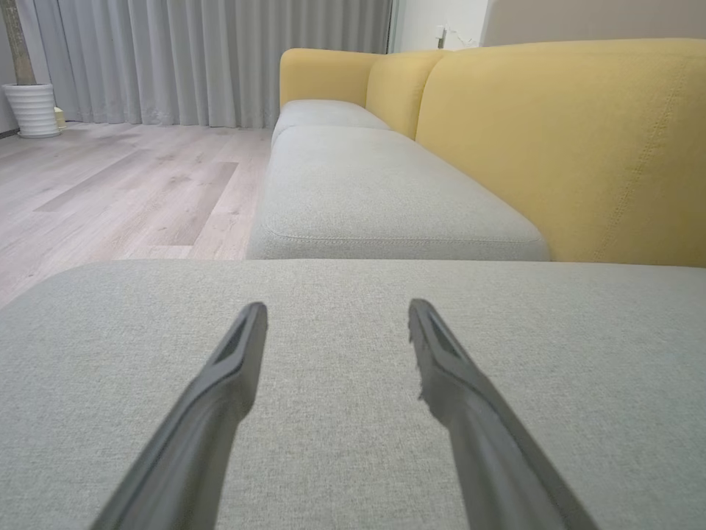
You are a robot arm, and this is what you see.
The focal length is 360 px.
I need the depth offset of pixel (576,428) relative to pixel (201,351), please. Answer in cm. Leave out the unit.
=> -3.8
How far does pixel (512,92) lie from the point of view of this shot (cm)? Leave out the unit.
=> 91.3
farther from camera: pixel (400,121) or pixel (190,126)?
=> pixel (190,126)
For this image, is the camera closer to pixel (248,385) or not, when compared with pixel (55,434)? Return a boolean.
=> true
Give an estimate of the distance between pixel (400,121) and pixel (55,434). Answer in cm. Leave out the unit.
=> 181.2
